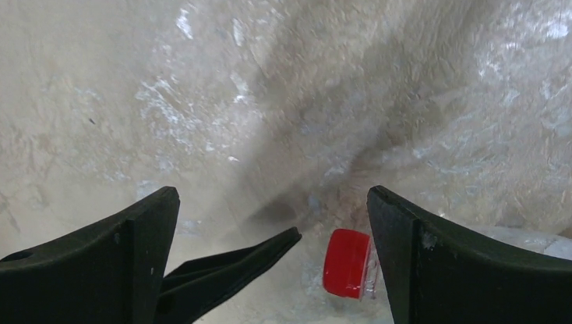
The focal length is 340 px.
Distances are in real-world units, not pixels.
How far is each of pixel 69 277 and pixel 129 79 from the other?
142 millimetres

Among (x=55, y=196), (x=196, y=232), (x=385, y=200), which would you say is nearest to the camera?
(x=385, y=200)

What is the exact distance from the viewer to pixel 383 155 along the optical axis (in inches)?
6.43

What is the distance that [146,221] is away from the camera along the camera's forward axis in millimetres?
110

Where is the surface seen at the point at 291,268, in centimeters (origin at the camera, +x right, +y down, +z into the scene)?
(0.4, 7.6, 24.1)

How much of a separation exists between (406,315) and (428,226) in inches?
1.28

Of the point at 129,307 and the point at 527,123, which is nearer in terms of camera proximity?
the point at 129,307

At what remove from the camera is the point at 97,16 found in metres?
0.17

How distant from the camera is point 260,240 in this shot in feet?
0.77

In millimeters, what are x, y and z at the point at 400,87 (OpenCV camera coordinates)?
(48, -31, 141)

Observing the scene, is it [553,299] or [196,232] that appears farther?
[196,232]

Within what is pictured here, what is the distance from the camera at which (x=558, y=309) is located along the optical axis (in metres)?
0.05

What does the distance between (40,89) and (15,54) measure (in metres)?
0.02

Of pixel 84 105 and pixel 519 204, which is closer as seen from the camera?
pixel 519 204

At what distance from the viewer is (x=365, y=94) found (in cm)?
14.8

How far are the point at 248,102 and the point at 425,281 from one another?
113mm

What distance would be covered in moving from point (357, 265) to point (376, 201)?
0.117 ft

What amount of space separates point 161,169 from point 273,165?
0.273ft

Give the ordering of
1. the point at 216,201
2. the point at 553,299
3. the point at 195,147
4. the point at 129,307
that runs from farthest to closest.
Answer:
the point at 216,201 > the point at 195,147 > the point at 129,307 > the point at 553,299

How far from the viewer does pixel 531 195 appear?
0.498 ft

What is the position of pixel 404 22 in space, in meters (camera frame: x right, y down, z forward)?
(0.044, -0.052, 0.126)

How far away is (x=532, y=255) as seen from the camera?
0.08 m

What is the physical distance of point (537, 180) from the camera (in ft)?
0.48
